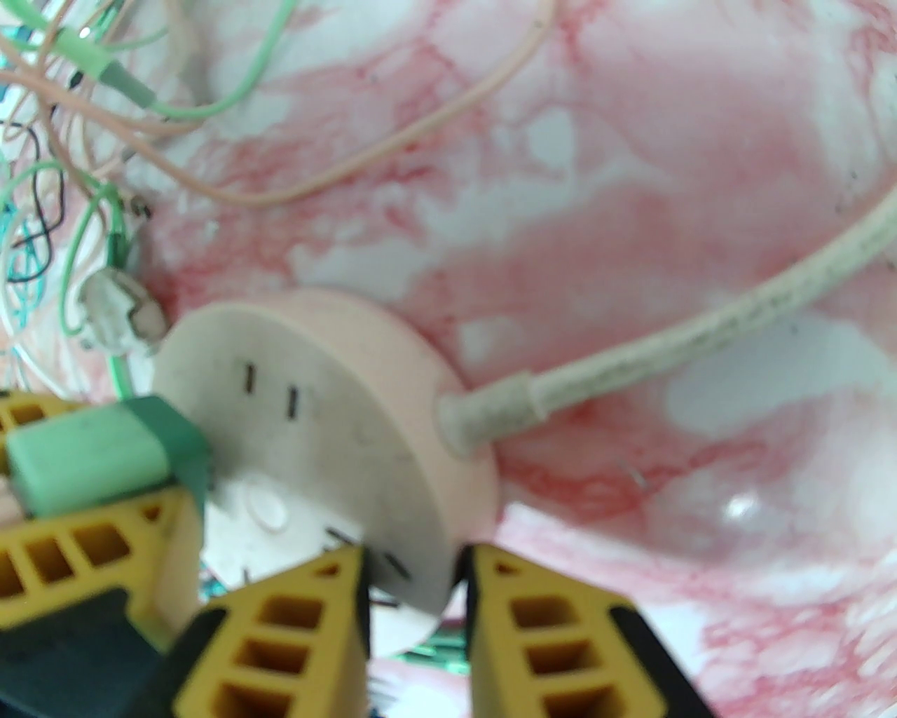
To reach the socket @ [310, 393], the hand has to go left.
In this image, the depth of the socket @ [310, 393] is roughly 3.5 in.
In the eye-in-hand camera, the up/down gap between the gripper's aim and the socket @ [310, 393] is 1.4 in up.
